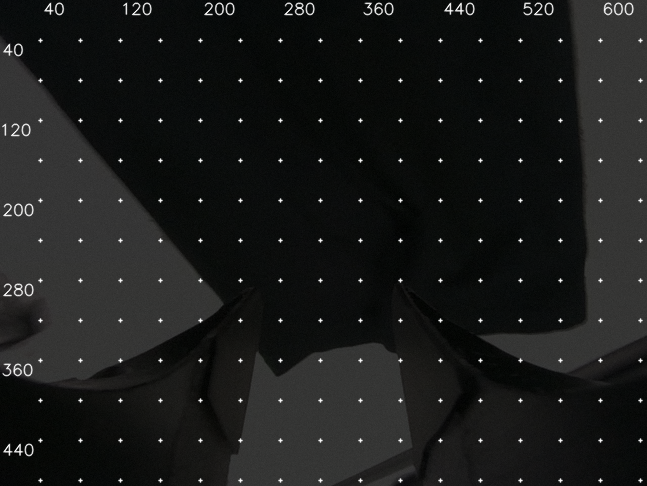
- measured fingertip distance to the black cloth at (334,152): 3.3 in
